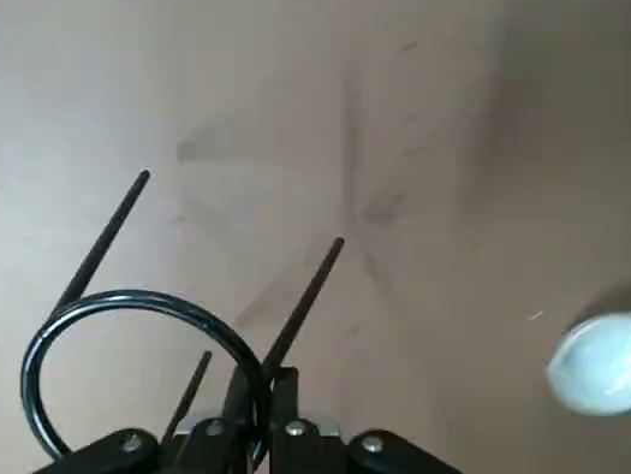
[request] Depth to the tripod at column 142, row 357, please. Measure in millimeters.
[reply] 310
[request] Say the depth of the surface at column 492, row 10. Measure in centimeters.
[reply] 23.4
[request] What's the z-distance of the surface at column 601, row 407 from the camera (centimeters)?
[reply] 29.6
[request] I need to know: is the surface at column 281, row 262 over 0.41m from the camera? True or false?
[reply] False.
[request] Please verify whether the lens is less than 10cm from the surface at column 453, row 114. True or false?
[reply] False.
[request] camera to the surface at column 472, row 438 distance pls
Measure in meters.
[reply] 0.330
